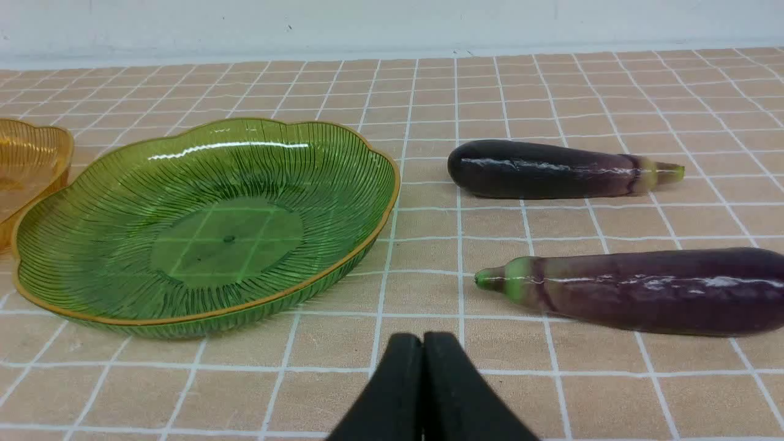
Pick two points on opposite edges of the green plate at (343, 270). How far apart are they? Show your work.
Physical size ≈ 24.0 cm
Opposite edges: (14, 281), (399, 178)
Size in pixels = √((399 - 14)² + (281 - 178)²) = 399 px
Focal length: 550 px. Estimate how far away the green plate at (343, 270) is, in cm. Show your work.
Distance = focal length × physical size / size in pixels = 550 × 24.0 / 399 = 33.1 cm
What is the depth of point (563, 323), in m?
0.32
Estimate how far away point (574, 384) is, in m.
0.28
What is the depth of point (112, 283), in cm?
36.9
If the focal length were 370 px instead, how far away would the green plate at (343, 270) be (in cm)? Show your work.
Distance = focal length × physical size / size in pixels = 370 × 24.0 / 399 = 22.3 cm
